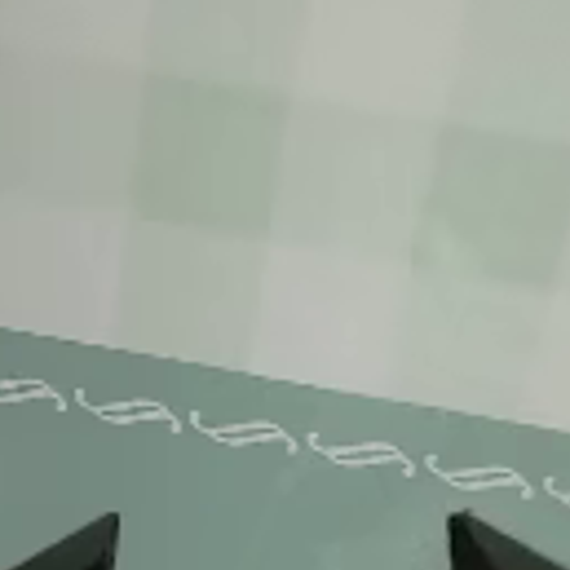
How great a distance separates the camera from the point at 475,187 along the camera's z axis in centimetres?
28.0

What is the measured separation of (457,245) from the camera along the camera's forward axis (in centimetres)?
28.5

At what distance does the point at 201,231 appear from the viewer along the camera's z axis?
0.950 feet

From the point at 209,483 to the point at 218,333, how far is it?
0.050m

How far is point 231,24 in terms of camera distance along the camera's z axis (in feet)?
0.892

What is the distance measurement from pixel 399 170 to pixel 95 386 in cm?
11.2

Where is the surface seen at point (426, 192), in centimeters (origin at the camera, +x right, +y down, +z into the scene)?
(3.9, -2.5, 28.1)

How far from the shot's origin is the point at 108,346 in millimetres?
302

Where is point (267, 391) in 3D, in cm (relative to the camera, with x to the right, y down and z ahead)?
(-0.5, 3.2, 30.3)

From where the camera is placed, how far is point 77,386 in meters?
0.306

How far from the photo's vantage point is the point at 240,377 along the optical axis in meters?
0.302

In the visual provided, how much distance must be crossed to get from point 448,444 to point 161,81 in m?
0.134

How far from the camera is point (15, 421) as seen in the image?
0.311 metres

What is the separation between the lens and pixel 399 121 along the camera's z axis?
10.87 inches

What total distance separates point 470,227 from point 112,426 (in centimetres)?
12.3

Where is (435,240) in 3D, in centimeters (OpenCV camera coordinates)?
(4.2, -1.2, 28.5)

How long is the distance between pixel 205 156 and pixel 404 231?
0.059 metres

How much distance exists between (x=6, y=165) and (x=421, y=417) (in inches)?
5.55
